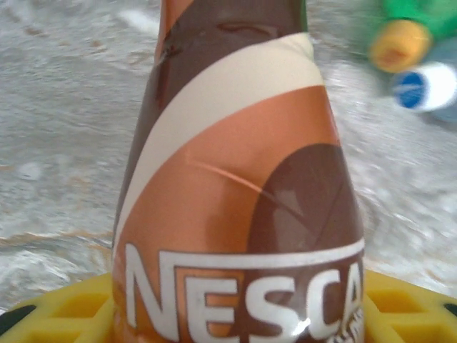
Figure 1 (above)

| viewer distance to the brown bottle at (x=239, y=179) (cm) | 5.2 |
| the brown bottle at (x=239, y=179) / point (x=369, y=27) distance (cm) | 23.5 |
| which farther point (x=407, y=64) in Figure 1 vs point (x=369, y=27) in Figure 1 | point (x=369, y=27) in Figure 1 |
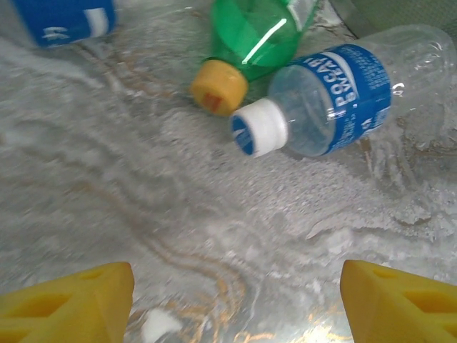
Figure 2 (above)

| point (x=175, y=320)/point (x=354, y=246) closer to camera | point (x=175, y=320) |
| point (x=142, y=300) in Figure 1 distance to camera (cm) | 5.4 |
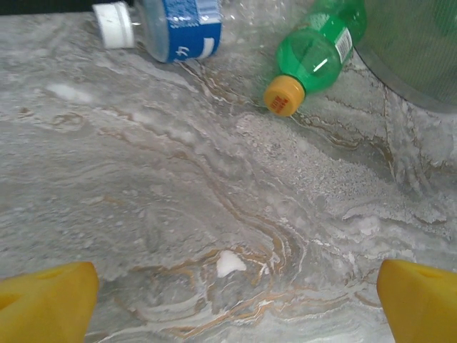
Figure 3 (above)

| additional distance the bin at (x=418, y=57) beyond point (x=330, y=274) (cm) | 6.3 |
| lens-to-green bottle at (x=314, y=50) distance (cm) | 23.2 |
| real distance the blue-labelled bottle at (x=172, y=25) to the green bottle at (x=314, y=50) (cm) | 11.6 |
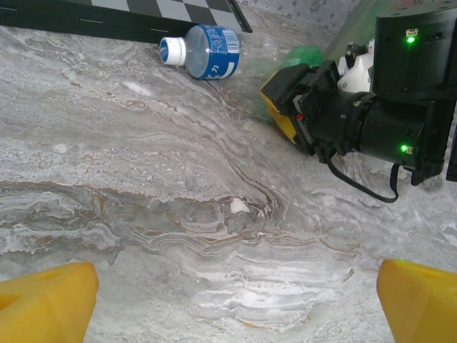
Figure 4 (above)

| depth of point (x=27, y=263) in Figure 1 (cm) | 15.2 |
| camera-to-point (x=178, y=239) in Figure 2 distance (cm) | 17.1 |
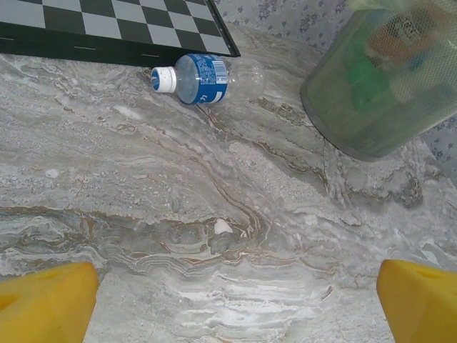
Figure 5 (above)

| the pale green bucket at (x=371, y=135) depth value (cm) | 45.0 |
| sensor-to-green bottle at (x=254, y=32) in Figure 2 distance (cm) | 15.9 |
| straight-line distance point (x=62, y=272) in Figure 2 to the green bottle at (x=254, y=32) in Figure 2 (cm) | 17.0 |
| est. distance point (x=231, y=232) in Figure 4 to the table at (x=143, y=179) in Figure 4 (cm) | 10.1 |
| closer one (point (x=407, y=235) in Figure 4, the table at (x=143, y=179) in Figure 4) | table at (x=143, y=179) in Figure 4 |
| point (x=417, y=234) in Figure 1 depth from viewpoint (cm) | 21.8 |
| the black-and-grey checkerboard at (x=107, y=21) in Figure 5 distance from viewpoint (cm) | 34.7 |
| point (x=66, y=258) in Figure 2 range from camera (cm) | 15.2 |
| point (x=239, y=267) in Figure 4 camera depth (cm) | 26.4 |
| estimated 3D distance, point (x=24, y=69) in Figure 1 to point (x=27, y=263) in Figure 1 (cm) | 11.0 |
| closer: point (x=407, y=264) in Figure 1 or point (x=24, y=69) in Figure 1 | point (x=24, y=69) in Figure 1 |
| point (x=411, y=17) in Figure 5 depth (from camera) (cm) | 33.2 |
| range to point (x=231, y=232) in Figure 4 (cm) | 28.0 |
